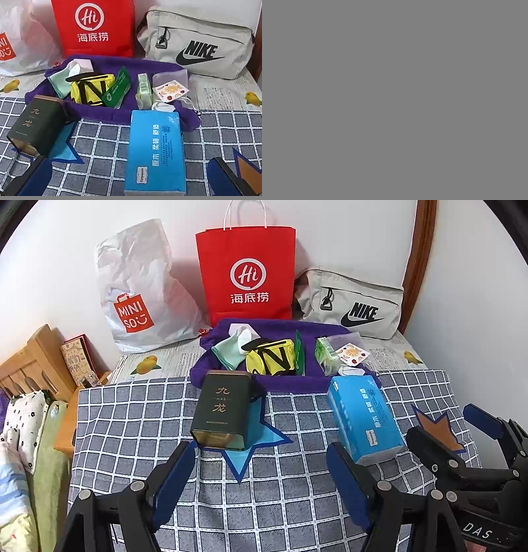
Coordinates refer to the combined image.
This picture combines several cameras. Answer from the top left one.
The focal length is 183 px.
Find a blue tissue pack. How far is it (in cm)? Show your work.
Location: (155, 155)
Opposite edges: (127, 156), (184, 156)
Span in the image = 184 - 127 = 57 px
Physical span: about 8.7 cm
Depth = focal length * physical span / span in the image = 183 * 8.7 / 57 = 27.9 cm
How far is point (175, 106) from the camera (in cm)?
36.2
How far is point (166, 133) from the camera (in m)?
0.29
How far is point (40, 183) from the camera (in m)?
0.09
